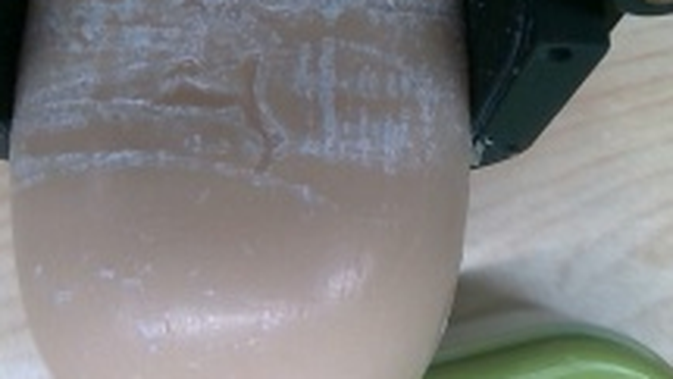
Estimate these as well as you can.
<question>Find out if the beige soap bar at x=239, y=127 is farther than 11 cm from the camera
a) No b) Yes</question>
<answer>a)</answer>
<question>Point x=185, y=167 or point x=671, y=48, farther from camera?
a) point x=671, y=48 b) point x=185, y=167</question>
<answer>a)</answer>
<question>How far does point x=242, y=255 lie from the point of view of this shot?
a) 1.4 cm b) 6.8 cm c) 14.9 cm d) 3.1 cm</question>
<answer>b)</answer>
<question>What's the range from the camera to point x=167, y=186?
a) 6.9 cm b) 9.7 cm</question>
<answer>a)</answer>
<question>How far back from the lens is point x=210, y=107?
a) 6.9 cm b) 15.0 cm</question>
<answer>a)</answer>
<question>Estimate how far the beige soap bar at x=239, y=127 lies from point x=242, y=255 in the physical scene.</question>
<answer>1.3 cm</answer>
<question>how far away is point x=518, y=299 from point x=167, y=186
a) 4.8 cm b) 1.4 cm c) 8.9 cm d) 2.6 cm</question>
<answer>c)</answer>
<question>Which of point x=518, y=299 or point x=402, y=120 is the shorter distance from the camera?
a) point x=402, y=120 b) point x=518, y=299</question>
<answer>a)</answer>
